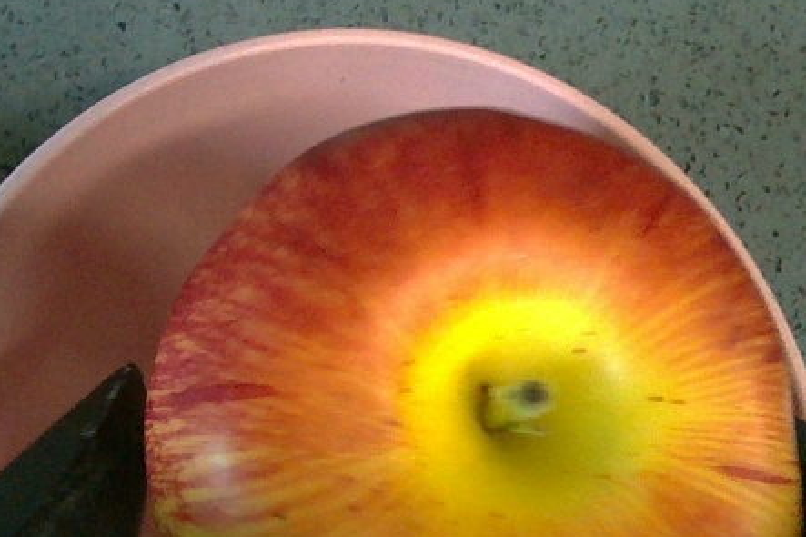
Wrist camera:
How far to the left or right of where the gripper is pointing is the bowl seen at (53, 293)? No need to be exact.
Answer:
2 inches left, more or less.
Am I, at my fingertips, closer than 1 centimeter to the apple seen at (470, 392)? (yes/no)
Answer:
no
